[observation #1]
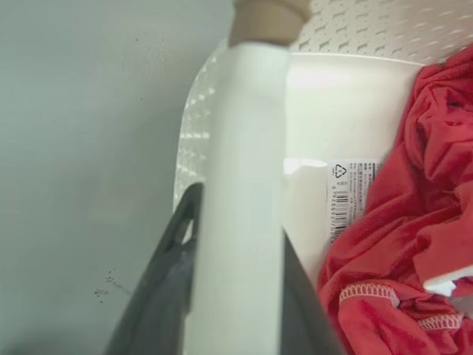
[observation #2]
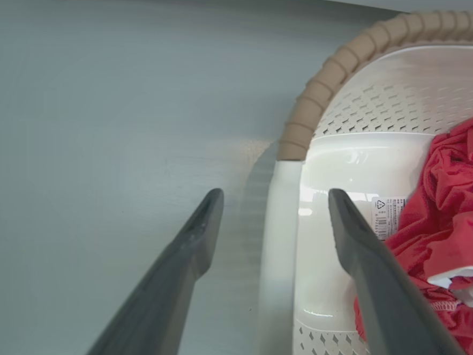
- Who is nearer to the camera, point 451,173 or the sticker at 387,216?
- point 451,173
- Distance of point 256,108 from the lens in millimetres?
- 259 mm
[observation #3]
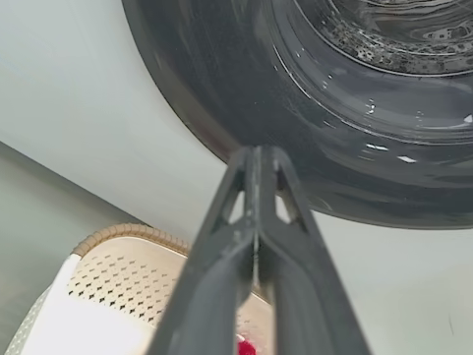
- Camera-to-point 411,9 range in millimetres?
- 374 mm
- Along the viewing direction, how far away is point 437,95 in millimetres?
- 413 mm
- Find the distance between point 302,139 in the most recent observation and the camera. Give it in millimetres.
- 422 mm
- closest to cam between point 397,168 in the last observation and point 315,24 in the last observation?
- point 315,24 in the last observation
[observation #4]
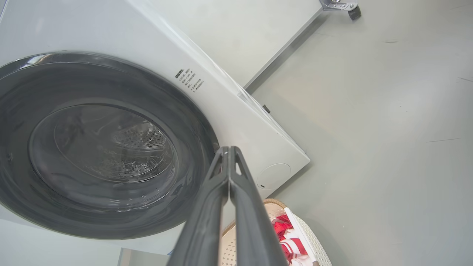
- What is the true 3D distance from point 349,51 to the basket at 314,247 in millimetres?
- 737 mm
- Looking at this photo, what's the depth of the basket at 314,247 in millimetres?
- 374 mm
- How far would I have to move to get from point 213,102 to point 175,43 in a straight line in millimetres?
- 126 mm
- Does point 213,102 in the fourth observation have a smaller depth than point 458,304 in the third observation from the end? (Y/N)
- N
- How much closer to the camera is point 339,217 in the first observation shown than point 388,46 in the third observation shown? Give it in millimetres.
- 136 mm
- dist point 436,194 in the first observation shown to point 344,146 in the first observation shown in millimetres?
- 61 mm
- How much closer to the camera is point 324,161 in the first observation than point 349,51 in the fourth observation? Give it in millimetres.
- 456 mm
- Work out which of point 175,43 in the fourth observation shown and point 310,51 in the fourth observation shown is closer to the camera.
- point 175,43 in the fourth observation shown
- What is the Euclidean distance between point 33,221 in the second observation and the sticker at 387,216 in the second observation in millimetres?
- 335 mm
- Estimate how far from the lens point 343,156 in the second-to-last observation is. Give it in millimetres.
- 433 mm
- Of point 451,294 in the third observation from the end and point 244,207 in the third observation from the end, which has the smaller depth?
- point 451,294 in the third observation from the end
